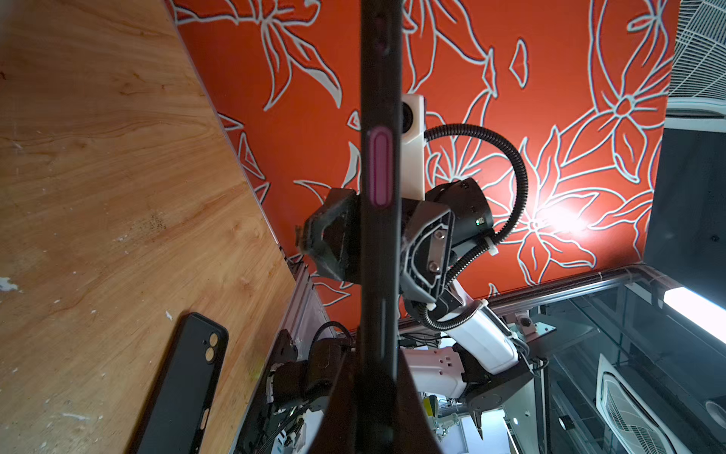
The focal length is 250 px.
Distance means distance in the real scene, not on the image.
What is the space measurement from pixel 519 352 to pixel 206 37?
30.76 inches

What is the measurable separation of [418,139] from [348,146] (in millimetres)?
435

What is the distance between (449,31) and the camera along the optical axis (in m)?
0.52

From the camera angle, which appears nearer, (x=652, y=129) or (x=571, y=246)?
(x=652, y=129)

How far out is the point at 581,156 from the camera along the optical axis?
0.61 metres

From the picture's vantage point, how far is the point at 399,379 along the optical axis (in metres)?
0.08

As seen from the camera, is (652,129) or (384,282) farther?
(652,129)

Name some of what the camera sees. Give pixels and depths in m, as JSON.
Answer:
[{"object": "black phone case", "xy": [184, 377], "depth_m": 0.293}]

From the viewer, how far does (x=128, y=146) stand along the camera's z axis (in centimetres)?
30.6

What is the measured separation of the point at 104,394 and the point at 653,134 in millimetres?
1027

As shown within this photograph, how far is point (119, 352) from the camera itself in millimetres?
244

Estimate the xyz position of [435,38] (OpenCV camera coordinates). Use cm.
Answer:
(13.6, -34.4, 52.2)

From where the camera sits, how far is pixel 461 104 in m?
0.57

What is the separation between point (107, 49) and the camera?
31.2 centimetres

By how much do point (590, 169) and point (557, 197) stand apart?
3.61 inches

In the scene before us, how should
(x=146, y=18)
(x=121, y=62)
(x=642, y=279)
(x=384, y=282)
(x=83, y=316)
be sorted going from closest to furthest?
(x=384, y=282), (x=83, y=316), (x=121, y=62), (x=146, y=18), (x=642, y=279)

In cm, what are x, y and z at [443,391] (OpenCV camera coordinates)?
(11.6, 25.3, 39.8)

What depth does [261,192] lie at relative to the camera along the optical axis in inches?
25.34
